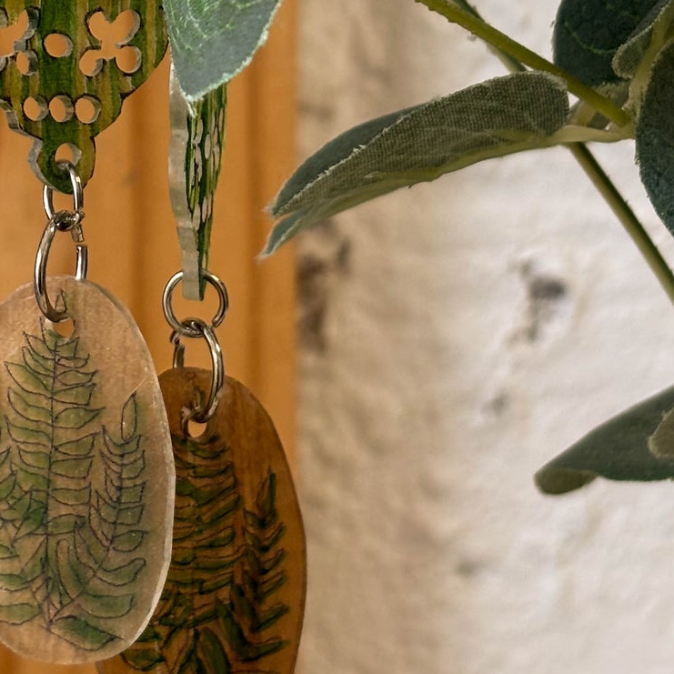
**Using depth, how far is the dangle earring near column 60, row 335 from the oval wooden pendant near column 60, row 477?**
1.1 cm

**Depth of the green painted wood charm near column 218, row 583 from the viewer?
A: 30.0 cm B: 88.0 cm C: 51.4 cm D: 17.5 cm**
D

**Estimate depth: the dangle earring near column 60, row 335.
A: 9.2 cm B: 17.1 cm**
B

